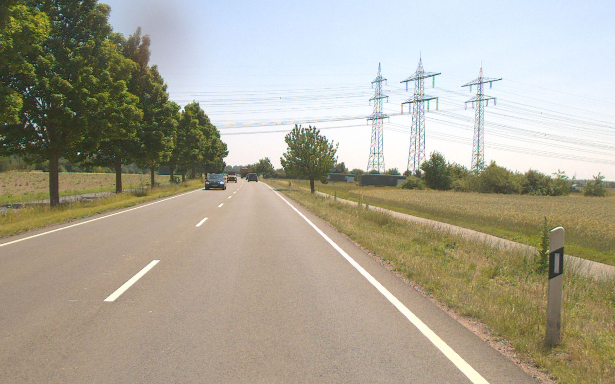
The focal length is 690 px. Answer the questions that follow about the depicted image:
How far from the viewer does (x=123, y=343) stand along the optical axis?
628cm

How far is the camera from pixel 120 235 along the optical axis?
1668 cm

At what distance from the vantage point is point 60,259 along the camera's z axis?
12.2 meters

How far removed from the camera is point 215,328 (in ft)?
22.5

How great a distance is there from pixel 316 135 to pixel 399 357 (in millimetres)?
64806

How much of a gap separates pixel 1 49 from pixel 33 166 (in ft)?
58.8

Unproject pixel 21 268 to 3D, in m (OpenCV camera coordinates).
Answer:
(-4.55, 1.17, 10.84)

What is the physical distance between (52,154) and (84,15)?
21.4ft

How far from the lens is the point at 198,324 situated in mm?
7114

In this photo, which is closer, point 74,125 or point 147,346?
point 147,346

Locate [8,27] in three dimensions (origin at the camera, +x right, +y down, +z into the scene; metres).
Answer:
(-6.95, -3.64, 15.69)

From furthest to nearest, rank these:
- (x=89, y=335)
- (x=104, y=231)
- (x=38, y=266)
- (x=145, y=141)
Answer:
(x=145, y=141)
(x=104, y=231)
(x=38, y=266)
(x=89, y=335)

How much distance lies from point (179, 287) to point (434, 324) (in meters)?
3.62

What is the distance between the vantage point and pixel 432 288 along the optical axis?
9.68 meters

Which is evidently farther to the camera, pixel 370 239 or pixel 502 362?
pixel 370 239

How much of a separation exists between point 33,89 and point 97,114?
561 cm

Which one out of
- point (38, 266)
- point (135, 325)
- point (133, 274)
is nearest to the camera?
point (135, 325)

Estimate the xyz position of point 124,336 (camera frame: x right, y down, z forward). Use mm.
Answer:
(-1726, 1300, 6493)

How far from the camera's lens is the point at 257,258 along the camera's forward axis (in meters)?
12.7

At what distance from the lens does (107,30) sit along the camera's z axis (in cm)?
3105

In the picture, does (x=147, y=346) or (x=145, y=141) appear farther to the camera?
(x=145, y=141)

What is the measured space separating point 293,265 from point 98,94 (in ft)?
70.0

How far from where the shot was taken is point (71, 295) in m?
8.61
